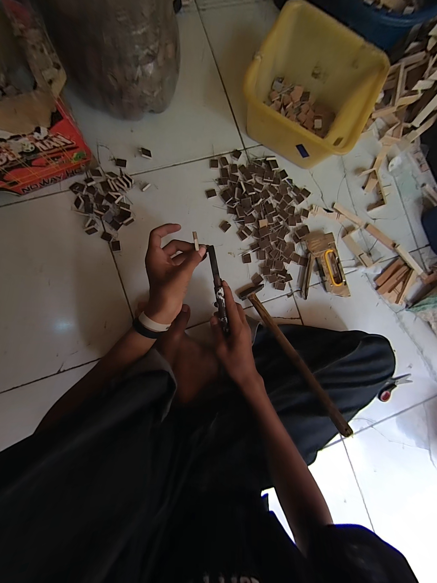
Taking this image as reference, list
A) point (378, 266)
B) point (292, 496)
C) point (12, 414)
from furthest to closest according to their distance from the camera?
1. point (378, 266)
2. point (12, 414)
3. point (292, 496)

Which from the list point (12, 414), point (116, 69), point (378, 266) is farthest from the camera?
point (378, 266)

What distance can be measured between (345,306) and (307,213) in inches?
10.54

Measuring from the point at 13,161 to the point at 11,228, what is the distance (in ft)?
0.503

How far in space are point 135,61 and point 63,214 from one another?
0.328 m

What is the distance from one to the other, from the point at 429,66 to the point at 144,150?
70.4 cm

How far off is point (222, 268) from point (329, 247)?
0.919 feet

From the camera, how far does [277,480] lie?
1.095 feet

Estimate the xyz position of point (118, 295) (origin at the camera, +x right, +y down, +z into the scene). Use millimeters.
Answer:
(-234, 9, 472)

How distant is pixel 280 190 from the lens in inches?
20.74

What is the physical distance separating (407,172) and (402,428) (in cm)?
69.6

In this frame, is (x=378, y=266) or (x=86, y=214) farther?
(x=378, y=266)

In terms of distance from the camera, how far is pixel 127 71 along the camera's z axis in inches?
14.65

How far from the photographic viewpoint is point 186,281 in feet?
1.024

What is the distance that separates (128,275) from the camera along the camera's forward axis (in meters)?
0.477

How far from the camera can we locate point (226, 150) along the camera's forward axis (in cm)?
51.7

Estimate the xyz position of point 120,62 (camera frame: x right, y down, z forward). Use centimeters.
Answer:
(-17.4, -40.5, 35.6)

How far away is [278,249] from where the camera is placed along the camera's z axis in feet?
1.686

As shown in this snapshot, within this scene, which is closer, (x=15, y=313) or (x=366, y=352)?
(x=366, y=352)

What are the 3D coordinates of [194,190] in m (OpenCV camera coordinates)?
(-0.061, -0.250, 0.502)

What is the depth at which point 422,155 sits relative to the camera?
22.53 inches

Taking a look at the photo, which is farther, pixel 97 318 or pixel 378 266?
pixel 378 266

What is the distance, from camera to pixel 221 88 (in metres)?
0.527
